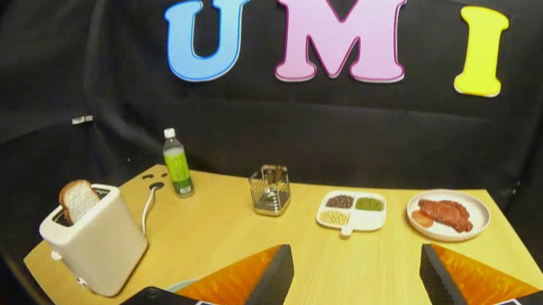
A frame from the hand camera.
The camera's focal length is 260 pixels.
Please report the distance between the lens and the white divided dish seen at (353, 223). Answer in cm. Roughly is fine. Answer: The depth is 54cm.
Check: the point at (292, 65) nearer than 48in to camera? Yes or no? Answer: yes
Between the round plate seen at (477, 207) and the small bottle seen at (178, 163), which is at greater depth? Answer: the small bottle
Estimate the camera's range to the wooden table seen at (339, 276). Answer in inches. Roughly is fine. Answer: 16in.
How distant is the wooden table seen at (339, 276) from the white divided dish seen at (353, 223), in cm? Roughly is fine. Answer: ~16cm
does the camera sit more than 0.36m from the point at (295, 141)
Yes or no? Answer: yes
